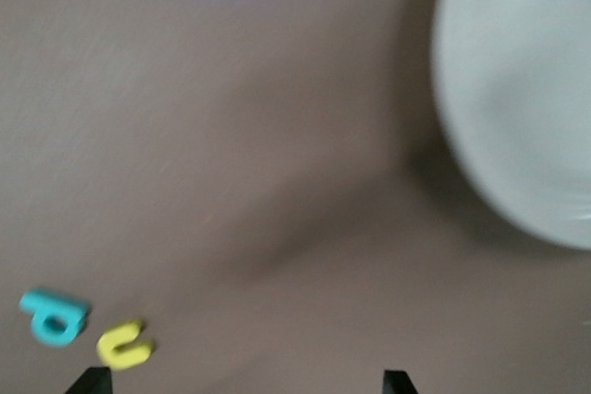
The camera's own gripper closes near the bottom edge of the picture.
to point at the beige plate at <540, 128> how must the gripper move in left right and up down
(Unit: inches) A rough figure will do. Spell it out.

Right five inches and up four inches

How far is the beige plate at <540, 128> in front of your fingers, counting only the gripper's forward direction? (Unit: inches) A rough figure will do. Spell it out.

Three inches

